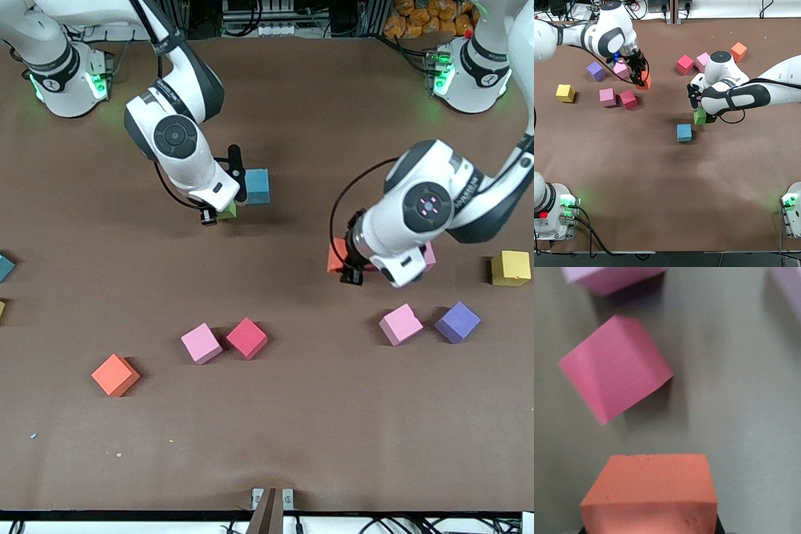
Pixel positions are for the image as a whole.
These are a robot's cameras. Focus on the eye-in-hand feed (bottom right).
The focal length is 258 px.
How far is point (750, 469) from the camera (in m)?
0.269
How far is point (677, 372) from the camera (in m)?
0.246
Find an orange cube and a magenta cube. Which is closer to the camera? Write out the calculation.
Orange cube: pixel (649, 517), depth ≈ 11.1 cm
Magenta cube: pixel (615, 367), depth ≈ 19.4 cm
Compare the depths: 11.1 < 19.4
Closer: orange cube
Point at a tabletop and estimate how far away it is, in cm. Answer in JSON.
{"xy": [778, 433], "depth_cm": 25.2}
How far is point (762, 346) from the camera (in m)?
0.226
